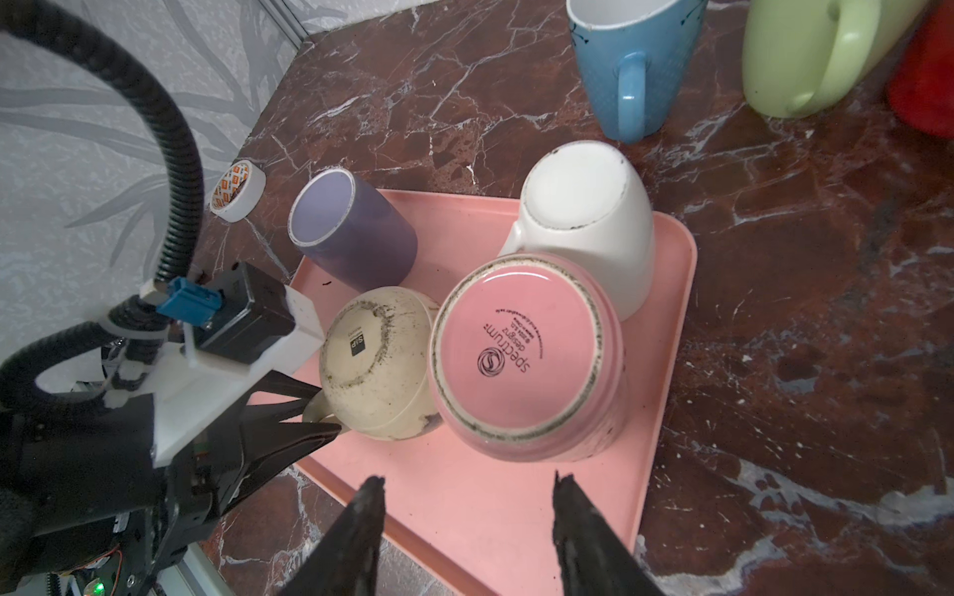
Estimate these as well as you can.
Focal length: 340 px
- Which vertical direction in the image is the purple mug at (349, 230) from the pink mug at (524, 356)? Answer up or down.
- up
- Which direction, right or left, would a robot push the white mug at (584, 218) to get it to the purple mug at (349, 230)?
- left
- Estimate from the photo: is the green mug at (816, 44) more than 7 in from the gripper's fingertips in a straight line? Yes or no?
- yes
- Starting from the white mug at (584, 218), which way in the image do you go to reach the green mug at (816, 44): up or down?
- up
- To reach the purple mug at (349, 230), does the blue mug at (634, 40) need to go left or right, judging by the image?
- left
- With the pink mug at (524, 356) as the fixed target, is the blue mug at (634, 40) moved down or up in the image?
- down
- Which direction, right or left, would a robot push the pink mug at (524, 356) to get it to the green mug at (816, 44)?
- right
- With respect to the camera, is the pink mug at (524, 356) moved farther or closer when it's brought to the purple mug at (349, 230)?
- farther
